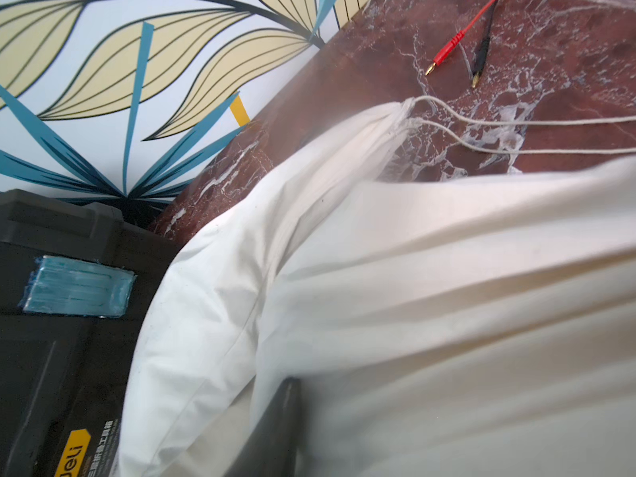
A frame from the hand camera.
Answer this for the image: the surface at (186, 158) closer to the camera than the surface at (23, 18)? Yes or no? No
Which one is closer up, the surface at (289, 57) or the surface at (481, 52)? Reply in plain English. The surface at (481, 52) is closest.
How far does the surface at (23, 18) sit from the surface at (90, 373)? Reply in plain English. 32 cm or so.
nearer the camera? the surface at (90, 373) or the surface at (273, 123)
Reply in plain English. The surface at (90, 373) is closer to the camera.
Please tell me the depth of the surface at (224, 103) as seen from the camera. Reply in plain English. The camera is 39 cm from the surface at (224, 103).
